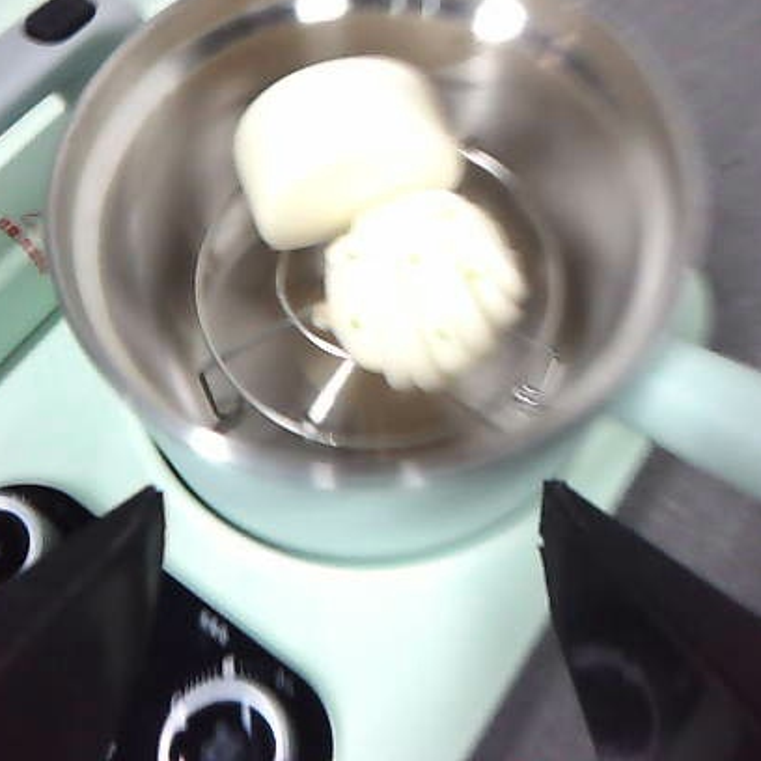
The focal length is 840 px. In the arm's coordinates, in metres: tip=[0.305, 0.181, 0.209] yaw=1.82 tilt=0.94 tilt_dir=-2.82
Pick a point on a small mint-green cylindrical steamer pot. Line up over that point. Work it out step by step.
Small mint-green cylindrical steamer pot: at (321, 461)
Going straight down, the gripper lands at: (391, 668)
Error right in the image ≈ -0.010 m
Error up in the image ≈ 0.025 m
Image right, in the arm's axes = (cos(yaw), sin(yaw)) = (cos(1.82), sin(1.82)) = (-0.247, 0.969)
Image up, in the arm's axes = (-sin(yaw), cos(yaw)) = (-0.969, -0.247)
Move = error right × image right + error up × image up = -0.010 × (-0.247, 0.969) + 0.025 × (-0.969, -0.247) = (-0.022, -0.016) m
New position = tip + move = (0.305, 0.181) + (-0.022, -0.016) = (0.283, 0.165) m
Distance to move = √((-0.022)² + (-0.016)²) = 0.027 m
Already lined up (within 0.02 m)? 0.027 ≥ 0.02, so no
